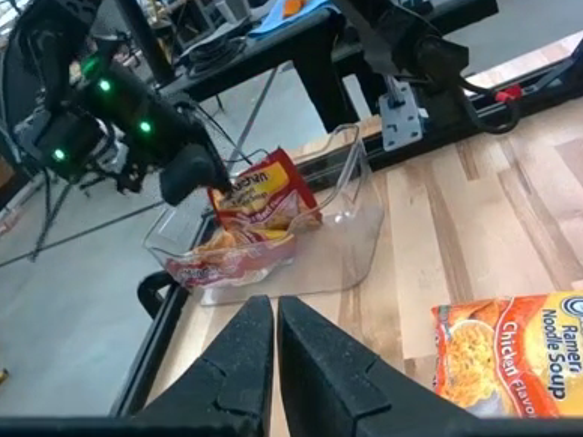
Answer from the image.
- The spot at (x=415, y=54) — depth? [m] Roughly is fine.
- approximately 0.58 m
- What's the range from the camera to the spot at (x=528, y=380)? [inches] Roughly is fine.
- approximately 12 in
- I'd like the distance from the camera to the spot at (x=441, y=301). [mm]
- approximately 439 mm
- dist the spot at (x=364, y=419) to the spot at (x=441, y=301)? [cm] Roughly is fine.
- approximately 40 cm
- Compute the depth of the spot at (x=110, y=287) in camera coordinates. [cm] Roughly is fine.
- approximately 287 cm
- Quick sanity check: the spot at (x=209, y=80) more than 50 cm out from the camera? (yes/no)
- yes
